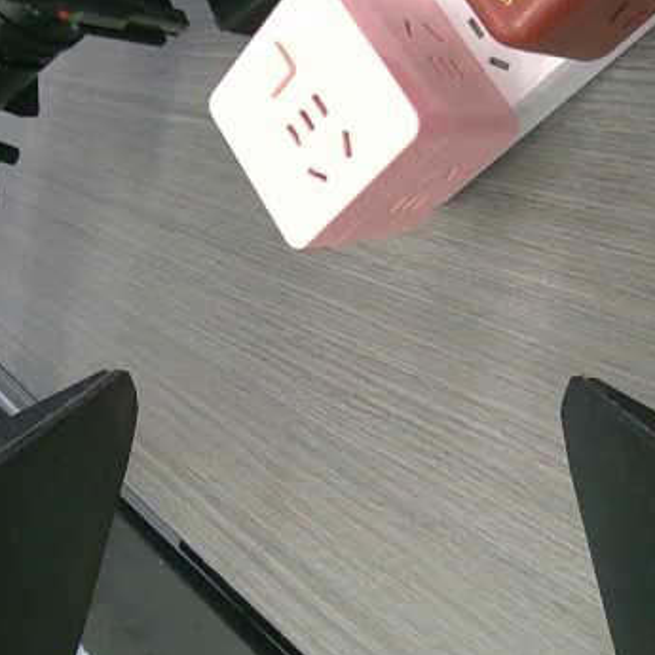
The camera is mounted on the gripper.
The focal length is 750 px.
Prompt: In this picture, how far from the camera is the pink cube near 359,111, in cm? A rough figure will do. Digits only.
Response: 20

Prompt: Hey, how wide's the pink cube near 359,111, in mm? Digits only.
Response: 79

